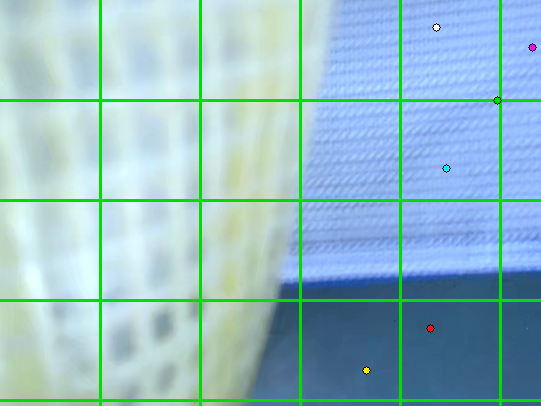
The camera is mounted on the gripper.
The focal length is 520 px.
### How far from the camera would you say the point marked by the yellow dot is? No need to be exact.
208 millimeters

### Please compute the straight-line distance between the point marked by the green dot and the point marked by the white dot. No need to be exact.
28 millimeters

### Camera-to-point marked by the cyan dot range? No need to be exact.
193 millimeters

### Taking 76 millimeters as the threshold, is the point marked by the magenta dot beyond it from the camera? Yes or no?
yes

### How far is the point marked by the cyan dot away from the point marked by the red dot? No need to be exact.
53 millimeters

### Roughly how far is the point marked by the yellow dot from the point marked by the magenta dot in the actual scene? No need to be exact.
107 millimeters

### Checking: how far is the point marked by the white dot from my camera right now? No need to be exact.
185 millimeters

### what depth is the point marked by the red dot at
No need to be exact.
209 millimeters

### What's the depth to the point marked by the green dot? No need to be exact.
191 millimeters

